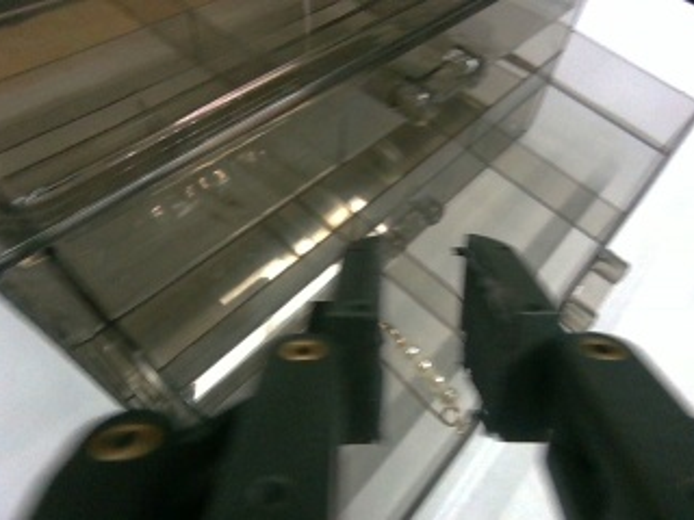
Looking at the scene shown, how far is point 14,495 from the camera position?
151mm

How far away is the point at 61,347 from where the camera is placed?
0.096 metres

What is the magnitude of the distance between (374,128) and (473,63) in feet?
0.133

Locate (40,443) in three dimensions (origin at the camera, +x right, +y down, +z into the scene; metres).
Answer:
(-0.100, 0.060, 0.160)

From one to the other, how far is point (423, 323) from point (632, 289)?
0.100 metres

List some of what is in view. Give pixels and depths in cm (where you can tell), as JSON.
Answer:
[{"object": "thin beaded chain", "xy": [423, 365]}, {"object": "drawer", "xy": [528, 206], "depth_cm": 23.0}]

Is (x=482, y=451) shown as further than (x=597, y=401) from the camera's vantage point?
Yes

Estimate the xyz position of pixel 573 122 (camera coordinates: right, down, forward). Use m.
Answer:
(0.131, -0.080, 0.263)

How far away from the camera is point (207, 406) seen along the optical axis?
0.165 metres

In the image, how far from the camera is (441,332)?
0.620ft

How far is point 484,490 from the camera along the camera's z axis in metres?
0.156

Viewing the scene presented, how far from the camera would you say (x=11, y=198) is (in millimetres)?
84

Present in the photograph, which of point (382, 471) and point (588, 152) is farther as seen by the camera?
point (588, 152)

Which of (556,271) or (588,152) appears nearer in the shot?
(556,271)

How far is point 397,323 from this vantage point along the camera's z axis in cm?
19.0

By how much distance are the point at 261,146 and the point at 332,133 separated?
0.080 ft

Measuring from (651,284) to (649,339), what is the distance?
1.17 inches

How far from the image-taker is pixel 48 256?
8.2 centimetres
